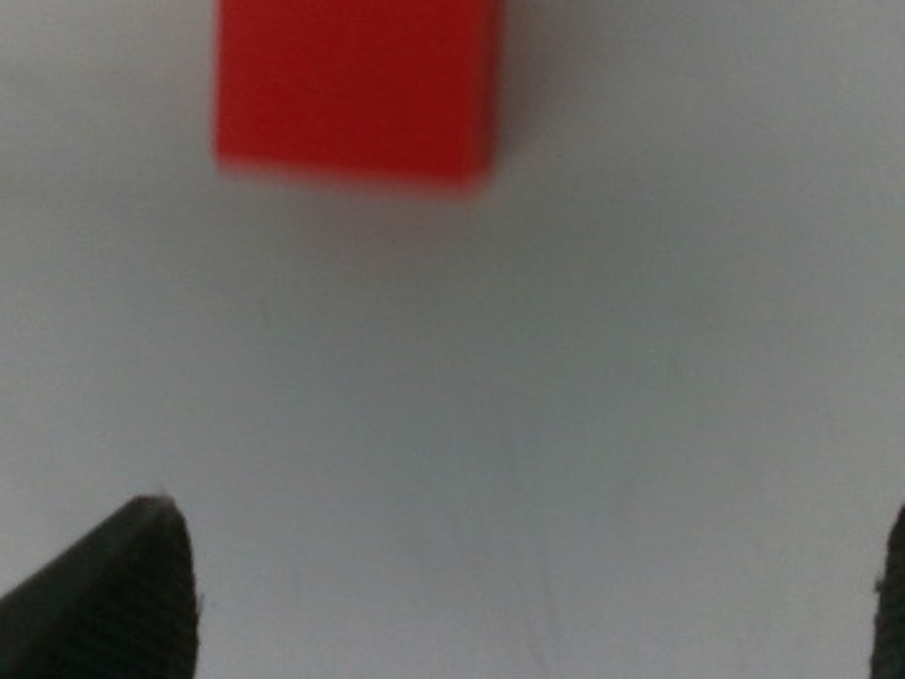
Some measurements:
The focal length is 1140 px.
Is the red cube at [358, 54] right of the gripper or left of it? left
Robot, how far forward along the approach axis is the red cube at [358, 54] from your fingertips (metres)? around 0.098 metres
